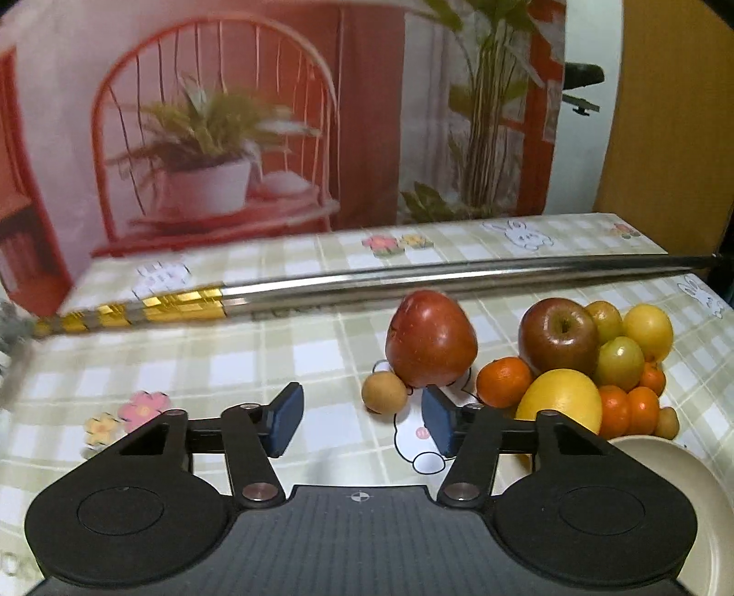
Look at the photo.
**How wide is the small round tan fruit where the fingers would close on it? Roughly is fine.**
3 cm

